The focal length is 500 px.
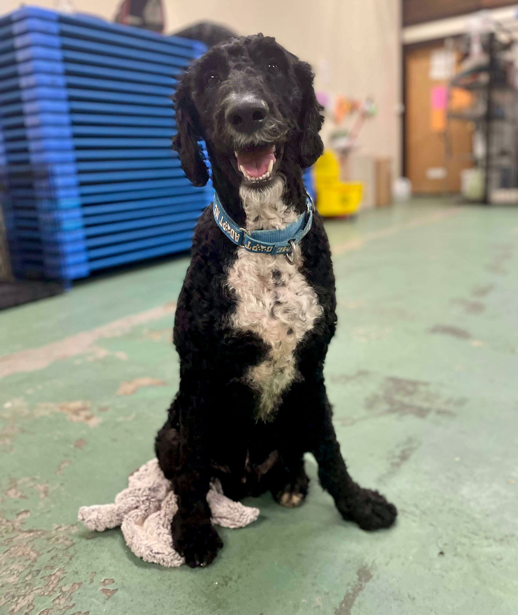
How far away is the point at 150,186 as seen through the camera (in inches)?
147

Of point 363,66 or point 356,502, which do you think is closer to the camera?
point 356,502

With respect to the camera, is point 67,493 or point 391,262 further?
point 391,262

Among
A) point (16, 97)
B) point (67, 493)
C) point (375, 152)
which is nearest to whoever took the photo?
point (67, 493)

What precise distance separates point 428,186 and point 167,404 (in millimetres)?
8379

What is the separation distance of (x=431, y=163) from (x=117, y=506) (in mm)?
8866

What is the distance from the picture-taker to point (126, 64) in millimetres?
3422

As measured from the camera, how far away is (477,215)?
587cm

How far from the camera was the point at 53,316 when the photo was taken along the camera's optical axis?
2.68m

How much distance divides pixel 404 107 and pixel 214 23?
5692 mm

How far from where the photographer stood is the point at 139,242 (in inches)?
146

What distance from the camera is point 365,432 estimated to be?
1.48m

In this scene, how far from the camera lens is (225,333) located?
919 mm

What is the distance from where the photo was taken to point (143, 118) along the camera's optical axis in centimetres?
365

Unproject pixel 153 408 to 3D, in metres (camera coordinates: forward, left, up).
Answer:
(1.66, 0.35, -0.34)

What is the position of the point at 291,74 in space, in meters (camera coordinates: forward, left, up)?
(0.90, -0.06, 0.42)

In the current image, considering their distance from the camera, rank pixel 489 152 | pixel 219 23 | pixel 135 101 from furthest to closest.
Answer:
pixel 489 152 > pixel 219 23 > pixel 135 101

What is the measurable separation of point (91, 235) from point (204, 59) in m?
2.78

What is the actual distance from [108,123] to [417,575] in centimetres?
326

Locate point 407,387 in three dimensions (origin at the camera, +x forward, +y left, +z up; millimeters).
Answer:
(1748, -520, -281)

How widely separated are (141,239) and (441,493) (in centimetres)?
305

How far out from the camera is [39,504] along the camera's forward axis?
1198mm

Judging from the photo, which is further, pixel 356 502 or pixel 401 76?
pixel 401 76
